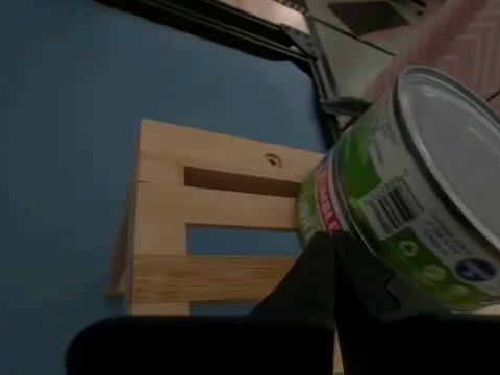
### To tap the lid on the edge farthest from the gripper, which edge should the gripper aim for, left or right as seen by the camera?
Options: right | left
right

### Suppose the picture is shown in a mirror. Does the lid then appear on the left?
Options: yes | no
yes

